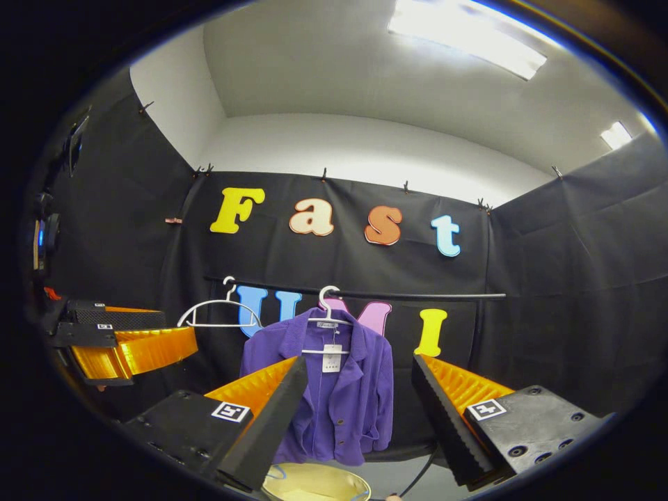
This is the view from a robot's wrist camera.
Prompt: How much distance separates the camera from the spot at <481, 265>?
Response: About 111.3 cm from the camera.

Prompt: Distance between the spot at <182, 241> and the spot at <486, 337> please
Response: Estimated: 180.4 cm.

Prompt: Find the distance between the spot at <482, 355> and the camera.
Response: That's 90.6 cm.

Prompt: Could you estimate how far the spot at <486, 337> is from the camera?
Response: The camera is 94.4 cm from the spot at <486, 337>.

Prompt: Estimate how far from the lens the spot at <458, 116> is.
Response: Maybe 169.8 cm.

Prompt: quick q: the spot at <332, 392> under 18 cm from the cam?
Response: No

